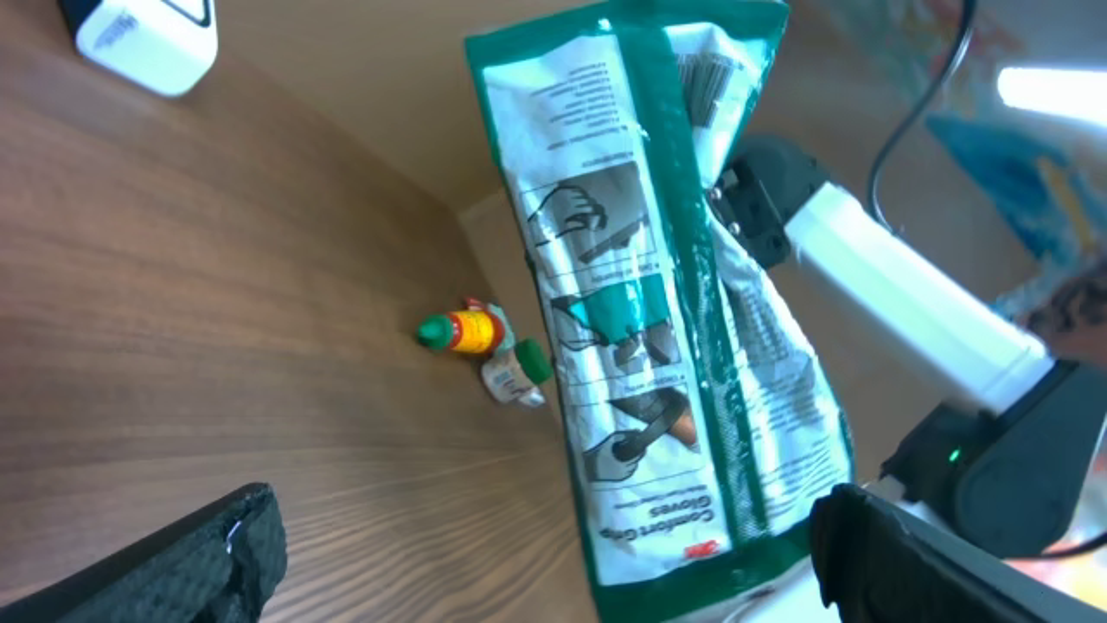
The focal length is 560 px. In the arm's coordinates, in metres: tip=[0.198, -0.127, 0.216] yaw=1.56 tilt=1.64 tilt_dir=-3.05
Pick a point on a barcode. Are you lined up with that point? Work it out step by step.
Barcode: at (704, 68)
Going straight down, the gripper lands: below the image
Error right in the image ≈ -0.038 m
Error up in the image ≈ 0.175 m
Image right, in the arm's axes = (cos(yaw), sin(yaw)) = (cos(1.56), sin(1.56)) = (0.011, 1.000)
Image up, in the arm's axes = (-sin(yaw), cos(yaw)) = (-1.000, 0.011)
Move = error right × image right + error up × image up = -0.038 × (0.011, 1.000) + 0.175 × (-1.000, 0.011) = (-0.175, -0.036) m
New position = tip + move = (0.198, -0.127) + (-0.175, -0.036) = (0.023, -0.163) m
Length of the move = √((-0.175)² + (-0.036)²) = 0.179 m
Lined up (within 0.02 m)? 0.179 ≥ 0.02, so no
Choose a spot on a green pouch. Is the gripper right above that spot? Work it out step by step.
Green pouch: at (616, 115)
Going straight down, the gripper lands: below the image
Error right in the image ≈ -0.042 m
Error up in the image ≈ 0.169 m
Image right, in the arm's axes = (cos(yaw), sin(yaw)) = (cos(1.56), sin(1.56)) = (0.011, 1.000)
Image up, in the arm's axes = (-sin(yaw), cos(yaw)) = (-1.000, 0.011)
Move = error right × image right + error up × image up = -0.042 × (0.011, 1.000) + 0.169 × (-1.000, 0.011) = (-0.169, -0.040) m
New position = tip + move = (0.198, -0.127) + (-0.169, -0.040) = (0.029, -0.167) m
Length of the move = √((-0.169)² + (-0.040)²) = 0.174 m
Lined up (within 0.02 m)? 0.174 ≥ 0.02, so no
